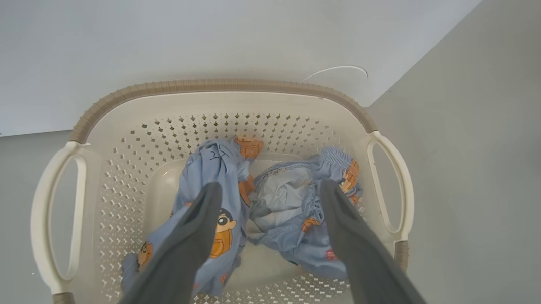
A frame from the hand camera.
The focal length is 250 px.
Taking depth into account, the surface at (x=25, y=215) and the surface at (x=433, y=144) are 0.609 m apart.
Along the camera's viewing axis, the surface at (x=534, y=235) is 0.418 m out.
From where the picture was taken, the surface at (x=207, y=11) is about 0.187 m away.
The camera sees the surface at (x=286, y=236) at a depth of 0.296 m.
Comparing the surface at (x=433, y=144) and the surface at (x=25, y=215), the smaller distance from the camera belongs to the surface at (x=25, y=215).
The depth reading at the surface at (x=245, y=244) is 0.307 m.
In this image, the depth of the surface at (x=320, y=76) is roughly 0.303 m.
